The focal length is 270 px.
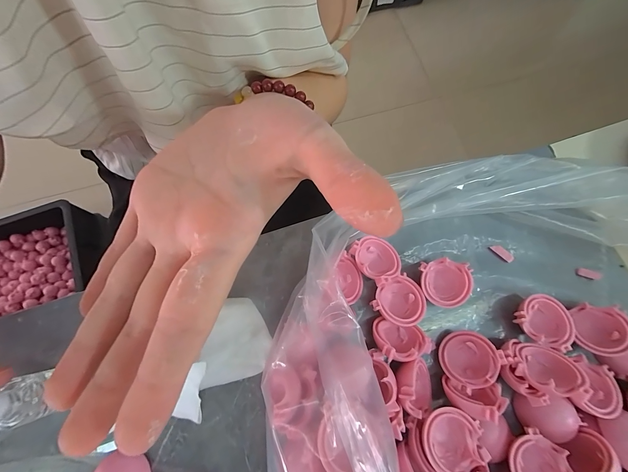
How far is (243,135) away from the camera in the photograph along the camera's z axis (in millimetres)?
121

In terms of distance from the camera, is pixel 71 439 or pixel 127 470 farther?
pixel 127 470

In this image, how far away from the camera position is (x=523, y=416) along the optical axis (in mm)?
150

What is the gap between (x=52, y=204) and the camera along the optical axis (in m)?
0.727

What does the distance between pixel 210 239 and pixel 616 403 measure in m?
0.224

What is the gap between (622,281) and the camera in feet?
0.588

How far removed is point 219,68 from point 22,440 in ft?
0.837

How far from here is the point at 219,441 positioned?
149 mm

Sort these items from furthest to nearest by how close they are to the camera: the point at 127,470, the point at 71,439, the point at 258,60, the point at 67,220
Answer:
the point at 67,220
the point at 258,60
the point at 127,470
the point at 71,439

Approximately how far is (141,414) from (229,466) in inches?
3.77

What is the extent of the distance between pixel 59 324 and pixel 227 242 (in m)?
0.151

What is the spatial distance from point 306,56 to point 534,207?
192 mm

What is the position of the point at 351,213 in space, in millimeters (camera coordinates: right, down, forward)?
(12, -8, 88)

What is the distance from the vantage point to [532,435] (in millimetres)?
137

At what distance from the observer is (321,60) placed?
0.211m

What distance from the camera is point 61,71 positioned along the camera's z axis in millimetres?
169

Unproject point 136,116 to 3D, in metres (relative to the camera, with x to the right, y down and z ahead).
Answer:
(-0.137, -0.092, 0.206)

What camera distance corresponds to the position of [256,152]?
0.114 meters

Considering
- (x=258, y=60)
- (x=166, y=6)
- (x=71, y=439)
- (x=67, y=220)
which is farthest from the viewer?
(x=67, y=220)

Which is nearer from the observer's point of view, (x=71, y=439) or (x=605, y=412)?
(x=71, y=439)

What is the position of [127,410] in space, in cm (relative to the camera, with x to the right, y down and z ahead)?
(-5.8, 5.4, 8.3)

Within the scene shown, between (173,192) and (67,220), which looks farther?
(67,220)

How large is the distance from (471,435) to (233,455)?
0.127 metres
